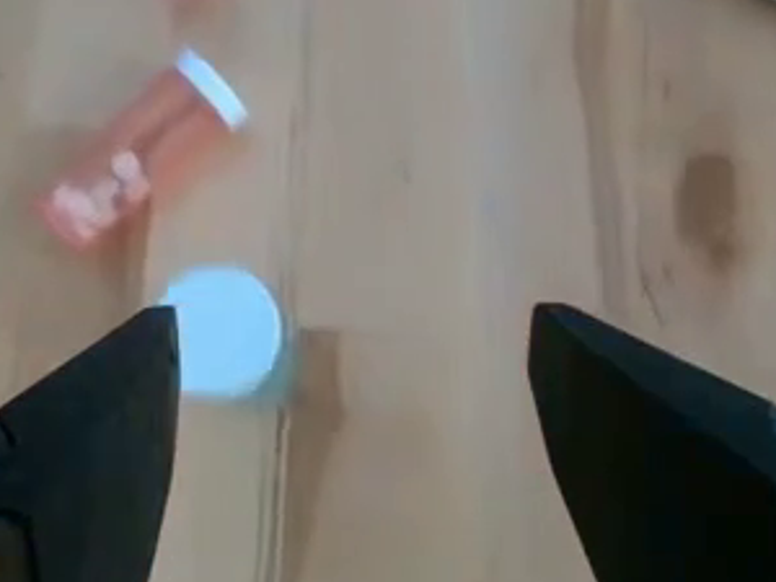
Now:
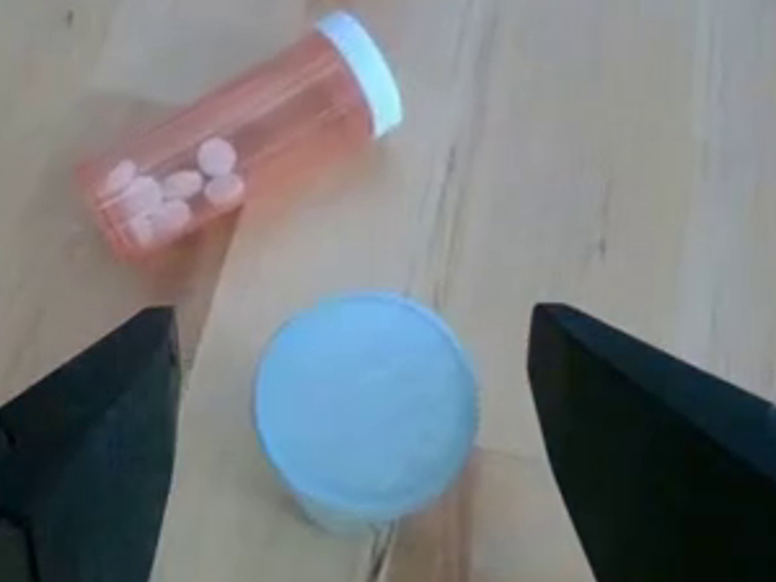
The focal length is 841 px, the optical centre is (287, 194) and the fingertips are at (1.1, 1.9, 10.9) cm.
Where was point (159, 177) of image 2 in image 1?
[87, 189]
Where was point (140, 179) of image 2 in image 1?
[75, 194]
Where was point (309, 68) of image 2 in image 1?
[175, 93]
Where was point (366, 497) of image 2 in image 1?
[269, 379]
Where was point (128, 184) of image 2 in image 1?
[67, 199]
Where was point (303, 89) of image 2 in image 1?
[174, 107]
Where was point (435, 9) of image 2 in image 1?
[264, 13]
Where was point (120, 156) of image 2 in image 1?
[58, 180]
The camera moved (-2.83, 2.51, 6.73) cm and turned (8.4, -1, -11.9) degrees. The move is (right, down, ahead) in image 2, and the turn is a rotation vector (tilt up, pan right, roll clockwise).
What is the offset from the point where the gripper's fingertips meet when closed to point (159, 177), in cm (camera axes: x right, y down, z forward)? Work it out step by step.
Same point in image 1: (87, 189)
Lens distortion: small
With the camera's turn undone = (87, 189) rotated by (-8.4, 1, 11.9) degrees = (94, 272)
Shift in y = 272 - 177 = 95 px
Pixels from centre = 272 - 194 = 78 px
Depth = (focal length * move down - pixels from centre * move ahead) / shift = (841 * 2.51 - 78 * 6.73) / 95 = (2110.91 - 524.94) / 95 = 1585.97 / 95 = 16.7 cm
Right of the camera = (x - centre x) * depth / focal length = (159 - 287) * 16.7 / 841 = -2.5 cm
Down from the camera = (y - centre y) * depth / focal length = (177 - 194) * 16.7 / 841 = -0.3 cm
Offset = (right, down, depth) - fingertips = (-2.5, -0.3, 16.7) - (1.1, 1.9, 10.9) = (-3.6, -2.2, 5.8) cm
Between the fingers? no
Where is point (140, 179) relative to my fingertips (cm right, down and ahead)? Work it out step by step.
Same point in image 1: (75, 194)
Lens distortion: small
With the camera's turn undone = (75, 194) rotated by (-8.4, 1, 11.9) degrees = (81, 274)
Shift in y = 274 - 179 = 95 px
Pixels from centre = 274 - 194 = 80 px
Depth = (focal length * move down - pixels from centre * move ahead) / shift = (841 * 2.51 - 80 * 6.73) / 95 = (2110.91 - 538.4) / 95 = 1572.51 / 95 = 16.6 cm
Right of the camera = (x - centre x) * depth / focal length = (140 - 287) * 16.6 / 841 = -2.9 cm
Down from the camera = (y - centre y) * depth / focal length = (179 - 194) * 16.6 / 841 = -0.3 cm
Offset = (right, down, depth) - fingertips = (-2.9, -0.3, 16.6) - (1.1, 1.9, 10.9) = (-4.0, -2.2, 5.7) cm
Between the fingers? no
